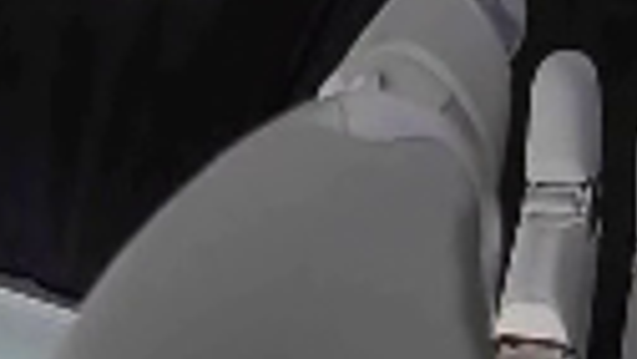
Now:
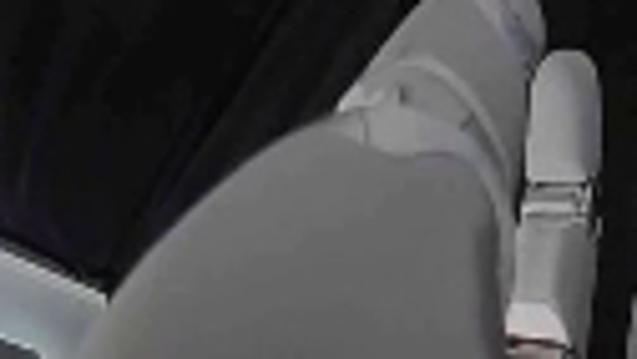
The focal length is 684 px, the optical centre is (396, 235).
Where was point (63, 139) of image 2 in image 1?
[107, 190]
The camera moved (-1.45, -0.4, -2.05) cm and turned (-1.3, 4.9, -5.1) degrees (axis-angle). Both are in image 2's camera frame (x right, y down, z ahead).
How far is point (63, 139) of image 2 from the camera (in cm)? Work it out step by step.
Same point in image 1: (107, 190)
Lens distortion: too large to triangulate
Estimated depth ≈ 132.6 cm
